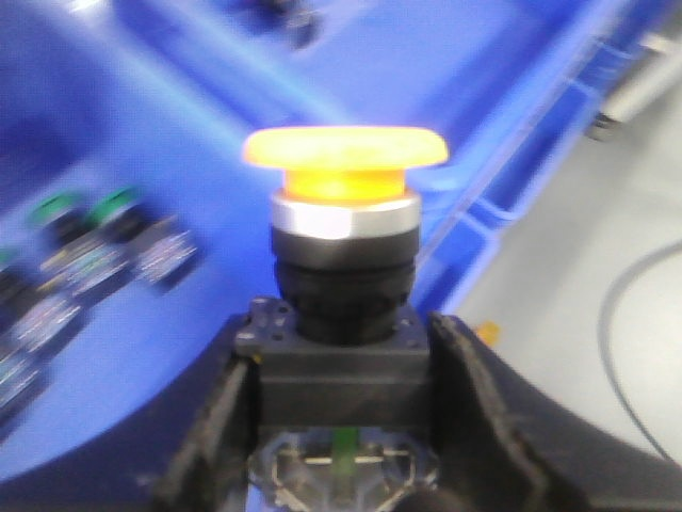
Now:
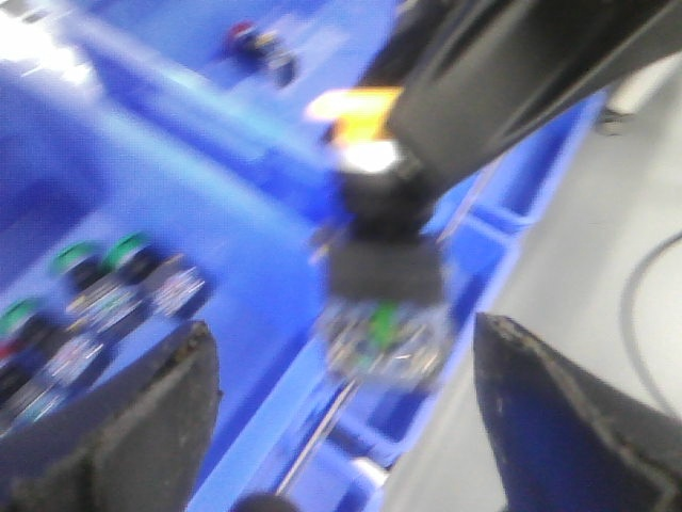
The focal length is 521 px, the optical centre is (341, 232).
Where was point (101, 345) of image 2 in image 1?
[77, 308]
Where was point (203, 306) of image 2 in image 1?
[191, 274]
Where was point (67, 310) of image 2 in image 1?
[42, 267]
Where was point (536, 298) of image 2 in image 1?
[509, 293]
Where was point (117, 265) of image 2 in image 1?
[104, 221]
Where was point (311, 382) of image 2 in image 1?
hidden
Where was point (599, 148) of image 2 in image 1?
[583, 152]
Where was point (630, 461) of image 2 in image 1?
on the gripper
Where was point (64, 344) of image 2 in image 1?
[36, 304]
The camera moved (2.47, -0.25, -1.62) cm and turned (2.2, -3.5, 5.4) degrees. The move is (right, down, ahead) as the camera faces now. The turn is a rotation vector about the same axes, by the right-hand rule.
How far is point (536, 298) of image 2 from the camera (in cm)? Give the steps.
In image 1: (509, 293)
Lens distortion: small
With the camera's turn undone = (509, 293) rotated by (-2.2, 3.5, -5.4) degrees = (552, 297)
Shift in x = 552 - 536 = 16 px
Pixels from centre = 552 - 341 = 211 px
Depth = (focal length * move right - pixels from centre * move ahead) / shift = (521 * 2.47 - 211 * (-1.62)) / 16 = (1286.87 - (-341.82)) / 16 = 1628.69 / 16 = 101.8 cm
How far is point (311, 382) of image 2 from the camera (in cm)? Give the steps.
In image 1: hidden, so can't triangulate
Depth by eye: about 24.2 cm
